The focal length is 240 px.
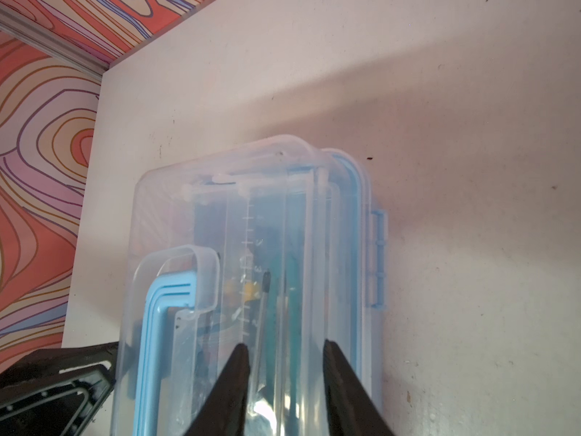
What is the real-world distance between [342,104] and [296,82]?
6.5 centimetres

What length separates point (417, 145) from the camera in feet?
0.63

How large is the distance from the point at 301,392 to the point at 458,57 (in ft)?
0.76

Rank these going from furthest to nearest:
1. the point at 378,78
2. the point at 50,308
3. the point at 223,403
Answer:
the point at 50,308 > the point at 378,78 > the point at 223,403

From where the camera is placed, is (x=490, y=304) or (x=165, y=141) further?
(x=165, y=141)

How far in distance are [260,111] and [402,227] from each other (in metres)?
0.20

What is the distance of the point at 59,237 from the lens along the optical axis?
567mm

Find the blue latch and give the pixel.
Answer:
(380, 248)

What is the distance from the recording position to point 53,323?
0.56 metres

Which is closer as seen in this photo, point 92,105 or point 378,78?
point 378,78

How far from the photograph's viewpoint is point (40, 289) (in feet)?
1.78

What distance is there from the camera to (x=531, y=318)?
0.15 metres

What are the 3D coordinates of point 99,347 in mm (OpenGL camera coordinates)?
(-134, -85, -167)

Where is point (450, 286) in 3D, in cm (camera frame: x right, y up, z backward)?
(10.9, -4.4, -17.2)

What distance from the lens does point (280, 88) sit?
0.27 m

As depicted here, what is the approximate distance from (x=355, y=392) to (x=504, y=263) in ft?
0.49

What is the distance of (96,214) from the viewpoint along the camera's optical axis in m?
0.50

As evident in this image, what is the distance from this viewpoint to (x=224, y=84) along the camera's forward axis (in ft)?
1.07
